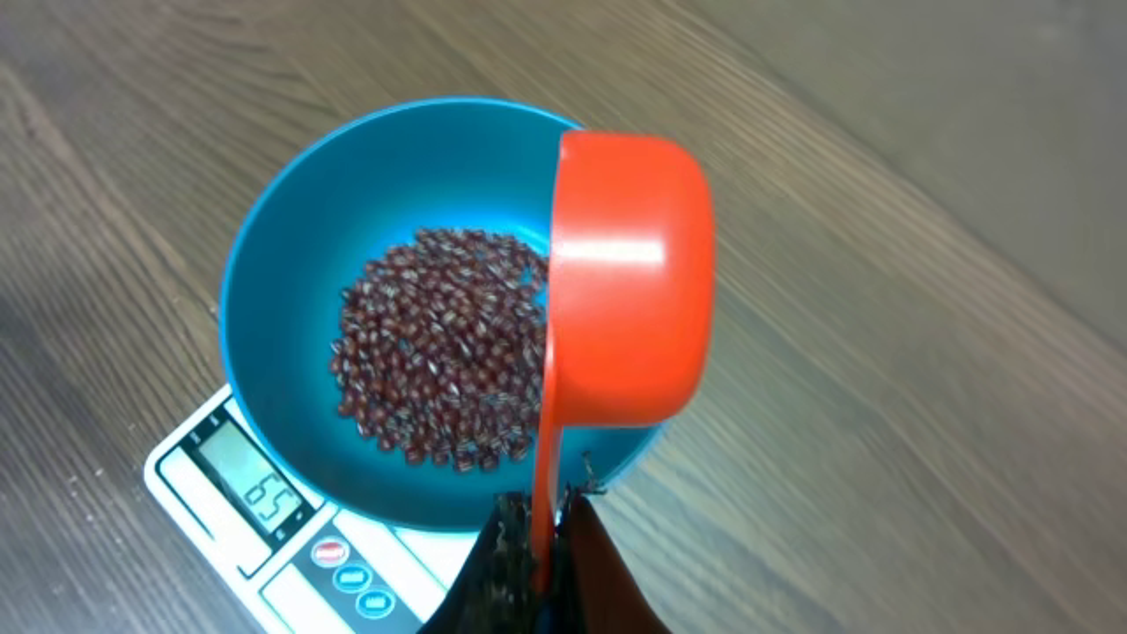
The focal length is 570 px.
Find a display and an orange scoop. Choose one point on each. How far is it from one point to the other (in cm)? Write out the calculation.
Display: pixel (259, 490), depth ≈ 25.0 cm
Orange scoop: pixel (631, 256), depth ≈ 9.2 cm
Difference in the image plane ≈ 16.7 cm
Depth difference = 25.0 - 9.2 = 15.8 cm
Distance = √(difference in the image plane² + depth difference²) = √(16.7² + 15.8²) = 23.0 cm
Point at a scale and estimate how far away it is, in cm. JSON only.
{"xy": [330, 573], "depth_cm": 24.0}
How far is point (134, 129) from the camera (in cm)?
32.6
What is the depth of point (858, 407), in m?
0.312
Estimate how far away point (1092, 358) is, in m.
0.340
